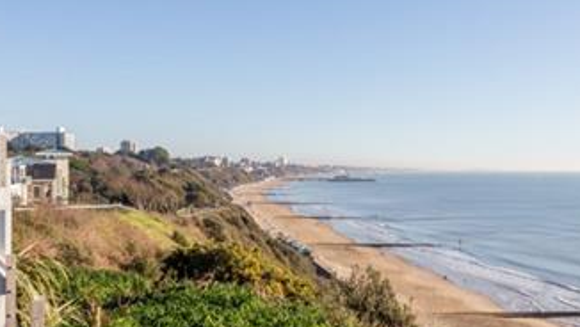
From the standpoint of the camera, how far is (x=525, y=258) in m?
41.0

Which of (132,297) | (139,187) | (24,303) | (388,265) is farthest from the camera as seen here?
(139,187)

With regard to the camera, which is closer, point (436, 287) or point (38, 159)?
point (436, 287)

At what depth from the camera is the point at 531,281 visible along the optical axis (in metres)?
32.6

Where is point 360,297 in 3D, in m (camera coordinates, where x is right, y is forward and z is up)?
(1.60, 15.16, -3.06)

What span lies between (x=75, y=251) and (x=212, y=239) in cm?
1338

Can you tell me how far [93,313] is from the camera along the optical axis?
9.14m

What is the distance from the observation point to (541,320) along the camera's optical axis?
948 inches

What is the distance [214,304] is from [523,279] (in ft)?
85.9

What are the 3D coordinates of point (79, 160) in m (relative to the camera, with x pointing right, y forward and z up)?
(-16.67, 54.78, 0.18)

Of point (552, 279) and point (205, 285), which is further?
point (552, 279)

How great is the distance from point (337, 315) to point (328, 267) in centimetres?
2259

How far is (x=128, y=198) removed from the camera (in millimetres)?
42182

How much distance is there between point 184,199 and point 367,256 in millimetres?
16657

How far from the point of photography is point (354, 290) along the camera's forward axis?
52.6ft

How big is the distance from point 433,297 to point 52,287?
21.9m

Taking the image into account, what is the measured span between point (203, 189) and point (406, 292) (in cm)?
3643

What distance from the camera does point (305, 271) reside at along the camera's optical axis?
1108 inches

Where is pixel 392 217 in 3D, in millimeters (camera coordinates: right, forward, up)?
(11798, 76532, -6276)

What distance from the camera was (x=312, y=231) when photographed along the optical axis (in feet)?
190

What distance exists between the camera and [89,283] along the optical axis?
11963mm

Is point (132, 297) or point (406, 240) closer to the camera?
point (132, 297)

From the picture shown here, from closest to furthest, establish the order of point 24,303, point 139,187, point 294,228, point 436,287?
point 24,303, point 436,287, point 139,187, point 294,228
